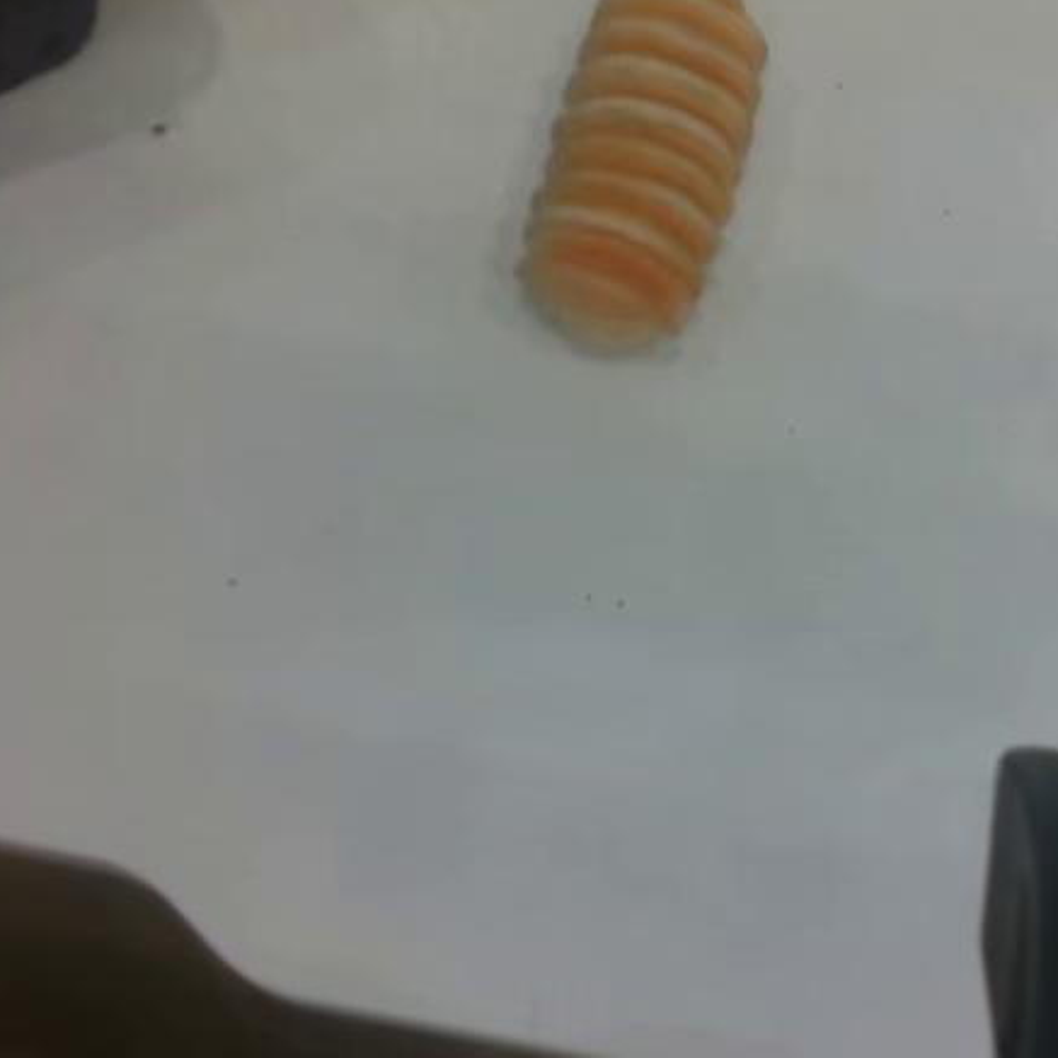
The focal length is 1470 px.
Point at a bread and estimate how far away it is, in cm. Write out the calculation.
Location: (645, 158)
Edges: (554, 132), (737, 186)
Apparent span = √((737 − 554)² + (186 − 132)²) = 191 px
Real span ≈ 6.2 cm
Depth = focal length × real span / apparent span = 1470 × 6.2 / 191 = 47.7 cm
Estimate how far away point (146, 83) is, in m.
0.517
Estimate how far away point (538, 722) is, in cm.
43.1
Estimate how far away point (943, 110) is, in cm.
54.2
